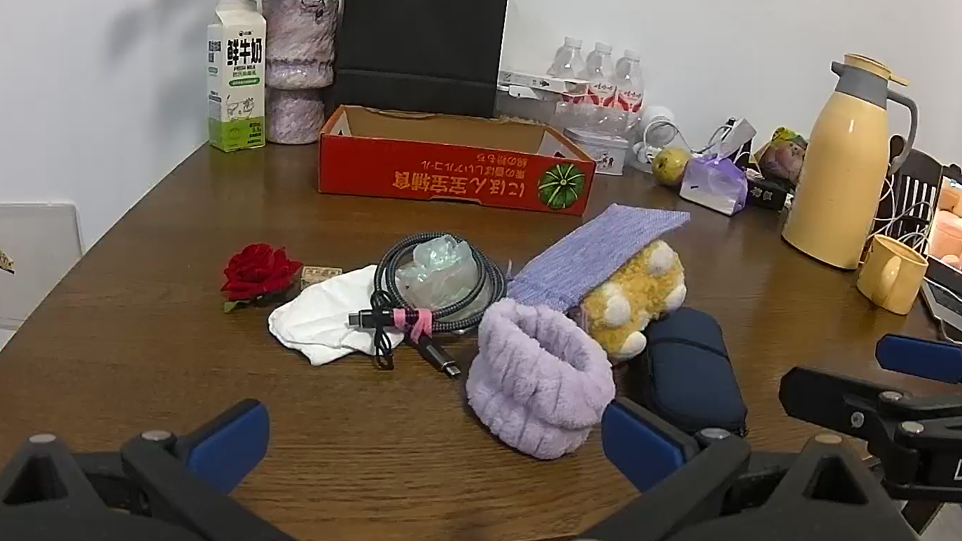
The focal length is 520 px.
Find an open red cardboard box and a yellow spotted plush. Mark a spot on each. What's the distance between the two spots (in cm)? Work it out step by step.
Open red cardboard box: at (454, 173), depth ~ 60.0 cm
Yellow spotted plush: at (632, 299), depth ~ 33.6 cm
Offset across the image ~ 17.4 cm
Depth offset = 60.0 - 33.6 = 26.4 cm
Straight-line distance = sqrt(offset across the image**2 + depth offset**2) = sqrt(17.4**2 + 26.4**2) = 31.6 cm
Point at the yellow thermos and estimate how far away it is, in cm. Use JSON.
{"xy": [849, 166], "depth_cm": 56.1}
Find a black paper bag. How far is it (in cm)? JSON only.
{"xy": [422, 33], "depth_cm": 75.5}
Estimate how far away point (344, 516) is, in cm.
22.1
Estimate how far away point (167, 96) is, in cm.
84.4
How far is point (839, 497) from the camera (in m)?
0.067
